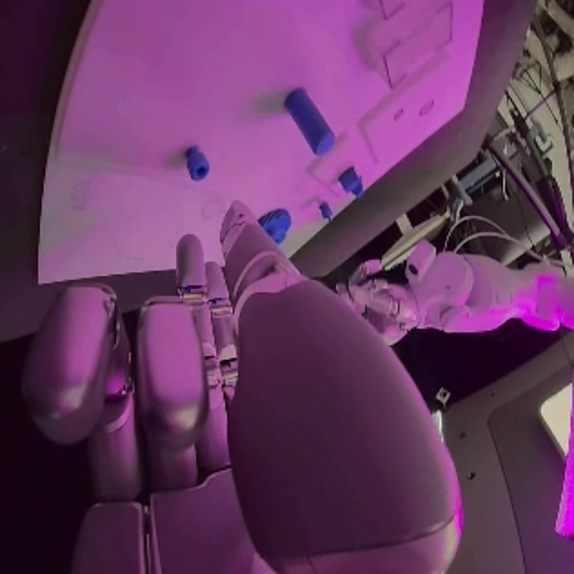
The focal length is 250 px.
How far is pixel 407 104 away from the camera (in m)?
0.222

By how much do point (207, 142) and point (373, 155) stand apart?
220 mm

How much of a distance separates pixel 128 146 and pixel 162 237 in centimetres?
10.0

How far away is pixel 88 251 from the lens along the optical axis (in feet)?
0.524

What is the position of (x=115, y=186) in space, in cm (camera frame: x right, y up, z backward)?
(-11.3, 5.7, -13.5)

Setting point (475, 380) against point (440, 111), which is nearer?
point (440, 111)

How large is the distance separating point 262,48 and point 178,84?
5.0cm

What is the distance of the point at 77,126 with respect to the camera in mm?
88

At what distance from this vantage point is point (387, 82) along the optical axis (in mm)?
166

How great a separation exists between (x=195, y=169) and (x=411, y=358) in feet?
9.428

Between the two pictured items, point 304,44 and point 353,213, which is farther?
point 353,213

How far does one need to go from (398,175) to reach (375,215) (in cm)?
14.9

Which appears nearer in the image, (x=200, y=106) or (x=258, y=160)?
(x=200, y=106)

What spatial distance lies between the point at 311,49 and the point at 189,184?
118mm

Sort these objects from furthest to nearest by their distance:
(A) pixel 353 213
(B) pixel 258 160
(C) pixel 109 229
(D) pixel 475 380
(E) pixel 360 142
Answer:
(D) pixel 475 380 → (A) pixel 353 213 → (E) pixel 360 142 → (B) pixel 258 160 → (C) pixel 109 229

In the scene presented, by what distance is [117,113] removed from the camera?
0.327 feet

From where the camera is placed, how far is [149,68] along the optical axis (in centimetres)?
9.3

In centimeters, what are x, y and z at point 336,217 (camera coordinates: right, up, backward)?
(9.0, 10.1, -43.1)

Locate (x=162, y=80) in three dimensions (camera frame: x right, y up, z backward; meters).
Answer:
(-0.063, 0.089, -0.103)

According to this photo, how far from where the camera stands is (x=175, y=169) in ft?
0.515

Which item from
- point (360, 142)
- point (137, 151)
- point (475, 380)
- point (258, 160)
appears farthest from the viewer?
point (475, 380)

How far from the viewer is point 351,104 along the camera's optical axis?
197mm

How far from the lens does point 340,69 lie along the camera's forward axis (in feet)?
0.518
